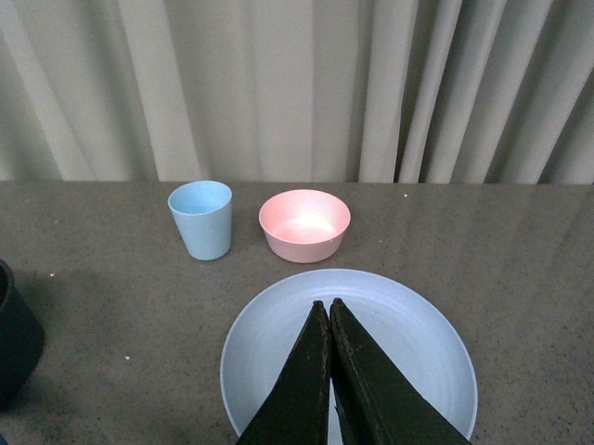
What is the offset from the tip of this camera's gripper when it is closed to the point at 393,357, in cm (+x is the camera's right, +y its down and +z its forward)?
(8.4, 10.2, 24.9)

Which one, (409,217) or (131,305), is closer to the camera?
(131,305)

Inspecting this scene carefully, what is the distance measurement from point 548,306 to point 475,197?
9.28 inches

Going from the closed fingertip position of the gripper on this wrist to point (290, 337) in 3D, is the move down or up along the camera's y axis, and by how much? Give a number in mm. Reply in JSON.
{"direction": "down", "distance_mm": 89}

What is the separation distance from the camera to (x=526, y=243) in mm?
506

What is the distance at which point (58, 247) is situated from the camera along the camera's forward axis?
491 millimetres

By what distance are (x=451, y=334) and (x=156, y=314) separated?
0.993 ft

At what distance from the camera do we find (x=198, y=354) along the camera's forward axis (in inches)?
14.19

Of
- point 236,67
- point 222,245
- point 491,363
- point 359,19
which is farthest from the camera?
point 236,67

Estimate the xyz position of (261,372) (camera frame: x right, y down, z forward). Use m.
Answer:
(-0.033, 0.133, 0.337)

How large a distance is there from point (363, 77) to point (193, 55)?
0.821ft

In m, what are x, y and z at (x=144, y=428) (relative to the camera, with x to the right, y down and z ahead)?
(-0.127, 0.168, 0.303)

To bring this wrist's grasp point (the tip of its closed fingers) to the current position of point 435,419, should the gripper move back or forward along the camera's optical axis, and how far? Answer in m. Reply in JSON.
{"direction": "back", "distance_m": 0.040}

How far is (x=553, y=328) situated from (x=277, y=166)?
1.426ft

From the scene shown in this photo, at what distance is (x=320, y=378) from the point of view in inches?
2.75

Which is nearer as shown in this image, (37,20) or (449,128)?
(37,20)

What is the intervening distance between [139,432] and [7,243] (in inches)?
14.20

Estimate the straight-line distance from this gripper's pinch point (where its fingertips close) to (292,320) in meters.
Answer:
0.29

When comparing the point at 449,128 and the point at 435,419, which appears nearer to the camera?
the point at 435,419

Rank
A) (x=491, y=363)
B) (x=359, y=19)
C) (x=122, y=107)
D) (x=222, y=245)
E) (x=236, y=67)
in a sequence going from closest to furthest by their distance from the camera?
(x=491, y=363) → (x=222, y=245) → (x=359, y=19) → (x=236, y=67) → (x=122, y=107)

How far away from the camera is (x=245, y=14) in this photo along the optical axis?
19.16 inches

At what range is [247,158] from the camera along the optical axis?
631mm

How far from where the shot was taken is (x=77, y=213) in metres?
0.55

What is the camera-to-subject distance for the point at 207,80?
1.807ft

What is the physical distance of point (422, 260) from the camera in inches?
18.66

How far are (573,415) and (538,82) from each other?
0.47 meters

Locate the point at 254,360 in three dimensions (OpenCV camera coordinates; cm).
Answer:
(-4.0, 12.5, 34.4)
